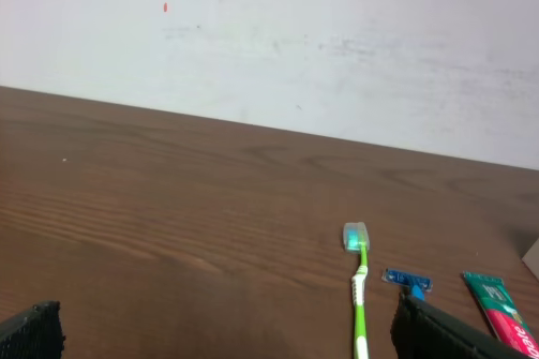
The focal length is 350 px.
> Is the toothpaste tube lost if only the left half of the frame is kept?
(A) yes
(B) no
(A)
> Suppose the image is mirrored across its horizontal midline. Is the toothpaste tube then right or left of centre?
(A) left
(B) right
(B)
